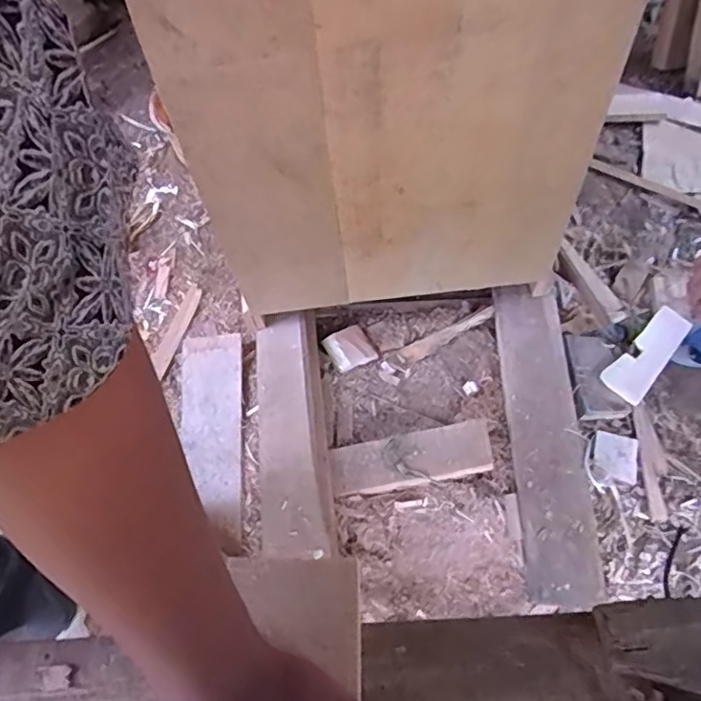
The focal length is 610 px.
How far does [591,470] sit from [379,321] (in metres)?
0.536

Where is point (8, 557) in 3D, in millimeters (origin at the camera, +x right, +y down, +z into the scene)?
(-447, 270, 793)

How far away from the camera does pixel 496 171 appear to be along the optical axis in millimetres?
1023

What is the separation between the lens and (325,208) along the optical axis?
3.296 feet

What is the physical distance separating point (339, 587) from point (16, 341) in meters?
0.276

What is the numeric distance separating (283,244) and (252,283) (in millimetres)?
119

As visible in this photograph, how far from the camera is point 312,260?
3.631 feet

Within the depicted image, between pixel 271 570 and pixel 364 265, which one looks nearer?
pixel 271 570

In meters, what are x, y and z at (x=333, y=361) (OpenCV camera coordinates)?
(-0.036, 0.024, 1.316)

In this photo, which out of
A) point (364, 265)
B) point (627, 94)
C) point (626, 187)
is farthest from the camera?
point (627, 94)

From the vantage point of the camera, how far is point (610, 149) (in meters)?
1.720

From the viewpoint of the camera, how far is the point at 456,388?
4.273ft

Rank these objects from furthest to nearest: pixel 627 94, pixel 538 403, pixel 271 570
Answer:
pixel 627 94
pixel 538 403
pixel 271 570

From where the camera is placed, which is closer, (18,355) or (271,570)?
(18,355)

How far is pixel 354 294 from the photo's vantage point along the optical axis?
1199 millimetres

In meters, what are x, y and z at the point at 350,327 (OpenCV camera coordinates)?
(-0.001, -0.052, 1.348)

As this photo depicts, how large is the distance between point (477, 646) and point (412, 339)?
970 millimetres

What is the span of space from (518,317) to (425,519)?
1.615 ft

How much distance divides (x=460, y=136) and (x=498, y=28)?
0.635ft

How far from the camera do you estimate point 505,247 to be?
1.169 meters

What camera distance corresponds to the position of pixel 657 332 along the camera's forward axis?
136.0 cm

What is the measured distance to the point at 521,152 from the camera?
0.995 m

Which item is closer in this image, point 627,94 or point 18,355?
point 18,355
